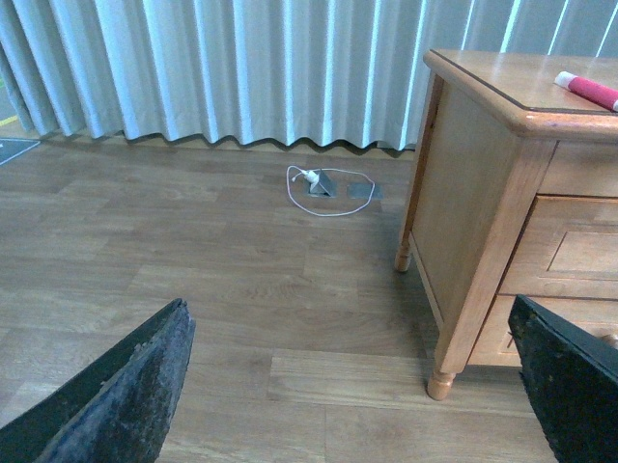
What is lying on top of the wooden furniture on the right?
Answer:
A pinkish-red, tube-like object
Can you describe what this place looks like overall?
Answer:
It is an indoor space with a grey-brown wood-look floor and pale blue-grey curtains along the back. A wooden piece of furniture with drawers stands on the right, with a pinkish-red tube-like object on top. A white cable lies loosely on the floor near the curtains, and two dark gripper fingers show at the bottom corners.
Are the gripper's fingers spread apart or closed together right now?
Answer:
The gripper is open, with its two fingers spread wide apart.
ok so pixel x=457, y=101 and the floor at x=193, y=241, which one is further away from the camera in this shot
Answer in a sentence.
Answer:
Between pixel x=457, y=101 and the floor at x=193, y=241, the greater distance from the camera belongs to the floor at x=193, y=241.
